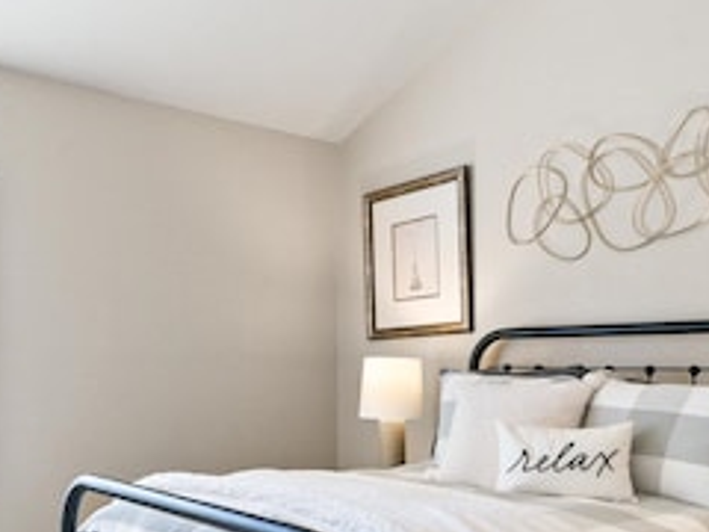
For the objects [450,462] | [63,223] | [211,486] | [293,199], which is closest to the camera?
[211,486]

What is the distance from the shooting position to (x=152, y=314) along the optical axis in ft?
12.2

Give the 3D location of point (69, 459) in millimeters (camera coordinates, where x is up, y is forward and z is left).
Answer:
(-852, 3346, 1261)

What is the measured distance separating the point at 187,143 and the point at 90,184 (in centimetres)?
58

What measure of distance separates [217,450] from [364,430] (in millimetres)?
849

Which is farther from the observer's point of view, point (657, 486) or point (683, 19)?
point (683, 19)

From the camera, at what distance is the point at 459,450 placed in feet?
9.28

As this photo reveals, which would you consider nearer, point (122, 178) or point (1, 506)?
point (1, 506)

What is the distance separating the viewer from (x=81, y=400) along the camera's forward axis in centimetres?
342

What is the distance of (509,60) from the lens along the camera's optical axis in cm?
378

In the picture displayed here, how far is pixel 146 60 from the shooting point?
3.58m

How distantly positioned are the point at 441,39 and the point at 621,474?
232cm

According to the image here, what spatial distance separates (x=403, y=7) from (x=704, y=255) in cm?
164

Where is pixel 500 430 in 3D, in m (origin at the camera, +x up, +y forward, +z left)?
(-0.55, 2.67, -0.47)

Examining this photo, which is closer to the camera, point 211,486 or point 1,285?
point 211,486

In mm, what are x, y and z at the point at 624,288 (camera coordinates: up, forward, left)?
(-111, 3276, -1020)

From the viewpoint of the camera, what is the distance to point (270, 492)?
202cm

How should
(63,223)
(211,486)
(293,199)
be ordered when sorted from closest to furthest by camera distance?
(211,486)
(63,223)
(293,199)

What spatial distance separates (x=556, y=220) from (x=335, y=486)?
1.74 metres

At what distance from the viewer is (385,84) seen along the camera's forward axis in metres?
4.25

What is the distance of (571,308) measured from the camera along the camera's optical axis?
3.43m

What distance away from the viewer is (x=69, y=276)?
3.46 m

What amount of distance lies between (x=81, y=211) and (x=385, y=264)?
156cm
